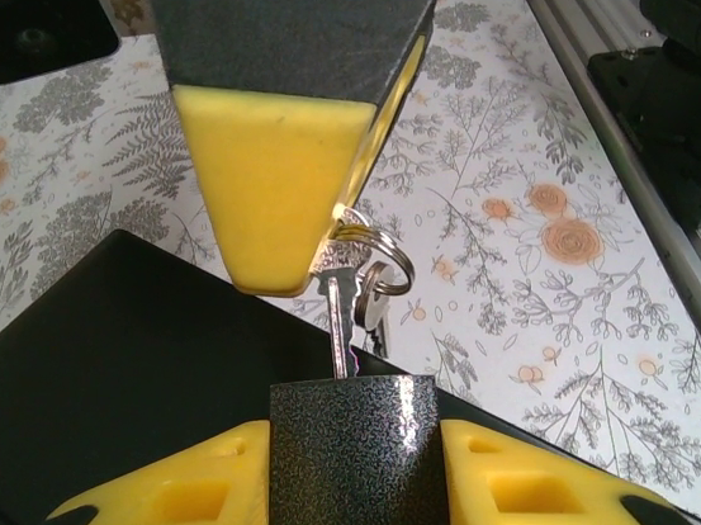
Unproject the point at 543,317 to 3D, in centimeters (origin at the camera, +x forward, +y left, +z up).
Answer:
(31.0, -12.1, -3.5)

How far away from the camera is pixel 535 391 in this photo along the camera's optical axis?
283 mm

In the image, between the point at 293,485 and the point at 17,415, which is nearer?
the point at 293,485

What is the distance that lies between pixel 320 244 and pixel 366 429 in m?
0.04

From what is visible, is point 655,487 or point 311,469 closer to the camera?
point 311,469

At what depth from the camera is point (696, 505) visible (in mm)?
243

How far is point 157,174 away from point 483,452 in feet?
1.33

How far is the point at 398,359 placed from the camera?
302 millimetres

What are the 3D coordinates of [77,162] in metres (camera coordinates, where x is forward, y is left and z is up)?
(0.441, 0.246, 0.090)

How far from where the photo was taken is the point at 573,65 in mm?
455

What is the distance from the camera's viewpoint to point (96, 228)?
0.39 m

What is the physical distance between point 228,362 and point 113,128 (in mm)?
417

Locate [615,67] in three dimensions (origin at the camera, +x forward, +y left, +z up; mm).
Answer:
(432, -233, 171)

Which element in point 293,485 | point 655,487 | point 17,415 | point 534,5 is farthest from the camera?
point 534,5

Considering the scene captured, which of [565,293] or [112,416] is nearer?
[112,416]

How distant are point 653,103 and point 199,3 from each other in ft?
1.27

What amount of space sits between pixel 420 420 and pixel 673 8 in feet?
1.12

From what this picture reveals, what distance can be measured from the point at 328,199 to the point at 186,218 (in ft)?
1.06

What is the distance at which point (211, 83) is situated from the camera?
0.272ft

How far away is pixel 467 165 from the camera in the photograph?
393 millimetres

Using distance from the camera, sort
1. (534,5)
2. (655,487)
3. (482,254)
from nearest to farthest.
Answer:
(655,487), (482,254), (534,5)

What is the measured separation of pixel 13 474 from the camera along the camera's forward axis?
0.353 ft

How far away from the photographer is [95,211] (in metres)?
0.40
